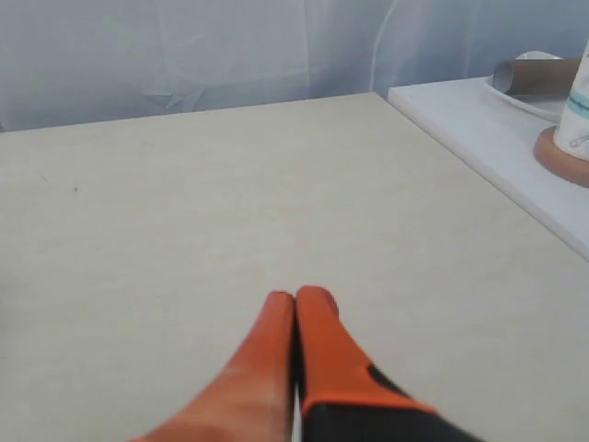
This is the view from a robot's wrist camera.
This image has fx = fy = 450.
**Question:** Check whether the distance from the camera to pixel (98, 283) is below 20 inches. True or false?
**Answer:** True.

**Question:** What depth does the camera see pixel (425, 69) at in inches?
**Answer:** 32.5 inches.

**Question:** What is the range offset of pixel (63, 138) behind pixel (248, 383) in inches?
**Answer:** 21.3 inches.

